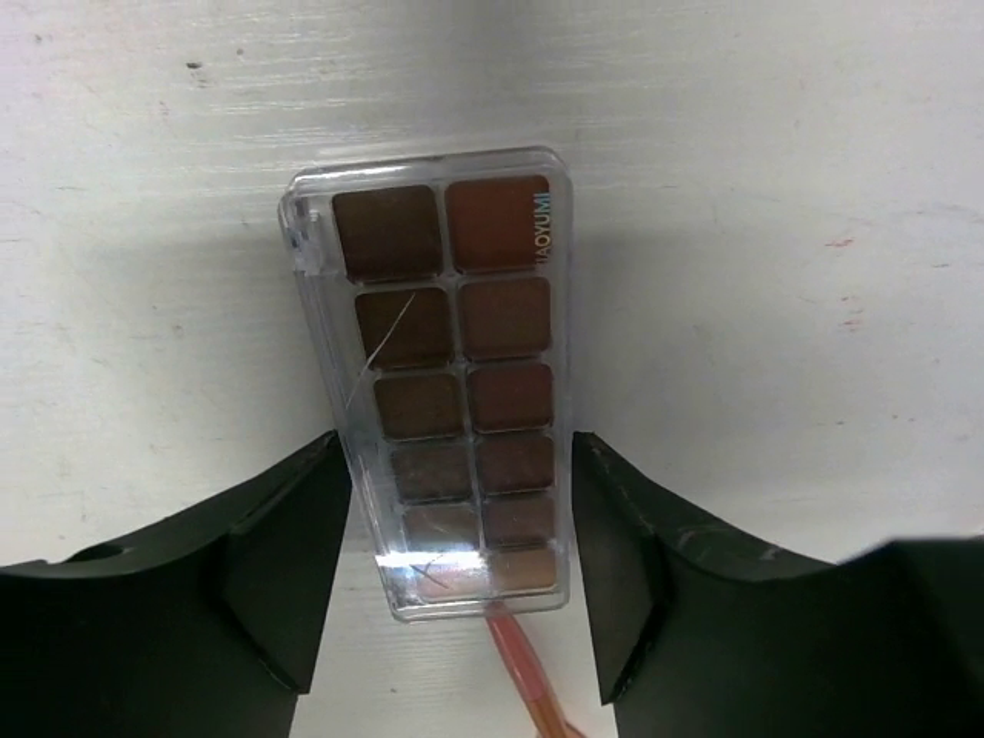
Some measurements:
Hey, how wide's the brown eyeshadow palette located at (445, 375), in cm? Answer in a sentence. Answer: Edge to edge, the brown eyeshadow palette located at (445, 375) spans 5.2 centimeters.
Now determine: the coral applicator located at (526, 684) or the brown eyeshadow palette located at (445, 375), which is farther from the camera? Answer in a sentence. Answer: Given the coral applicator located at (526, 684) and the brown eyeshadow palette located at (445, 375), the farther one from the lens is the coral applicator.
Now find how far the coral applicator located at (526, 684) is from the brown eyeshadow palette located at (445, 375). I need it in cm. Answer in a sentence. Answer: The Euclidean distance from the brown eyeshadow palette located at (445, 375) to the coral applicator located at (526, 684) measures 14.3 centimeters.
